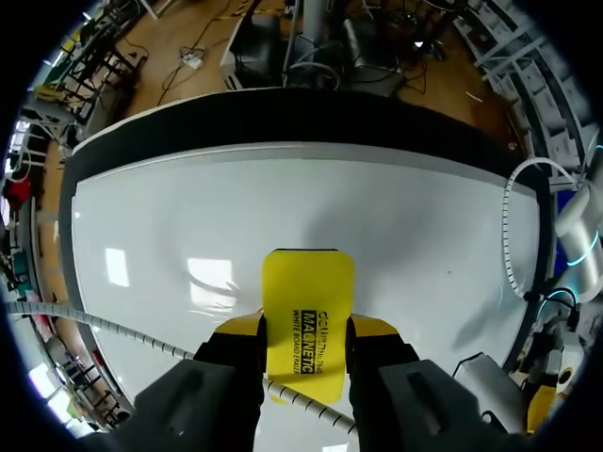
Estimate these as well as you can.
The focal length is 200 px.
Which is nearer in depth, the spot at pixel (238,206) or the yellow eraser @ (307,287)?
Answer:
the yellow eraser @ (307,287)
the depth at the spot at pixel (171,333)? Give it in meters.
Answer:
around 0.169 m
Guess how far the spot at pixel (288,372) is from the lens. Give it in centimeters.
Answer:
around 9.1 cm
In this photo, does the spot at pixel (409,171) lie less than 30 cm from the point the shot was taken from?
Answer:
yes
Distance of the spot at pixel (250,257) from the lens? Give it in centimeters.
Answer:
around 16.9 cm
